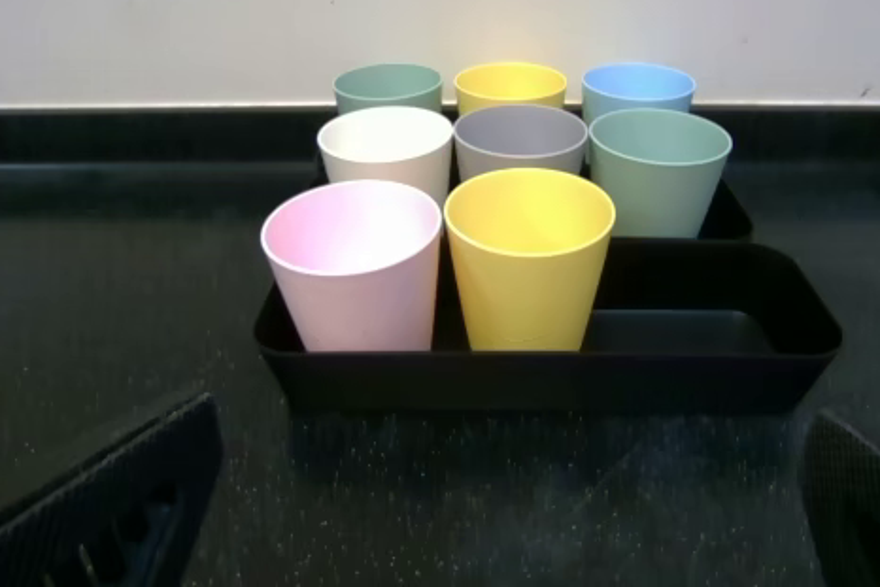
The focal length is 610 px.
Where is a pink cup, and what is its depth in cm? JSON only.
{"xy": [350, 236], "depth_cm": 28.6}
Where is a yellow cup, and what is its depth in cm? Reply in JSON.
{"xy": [531, 218], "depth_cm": 29.5}
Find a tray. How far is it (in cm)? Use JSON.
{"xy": [714, 335], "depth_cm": 32.6}
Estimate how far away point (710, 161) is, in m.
0.30
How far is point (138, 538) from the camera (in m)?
0.08
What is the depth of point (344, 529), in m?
0.24
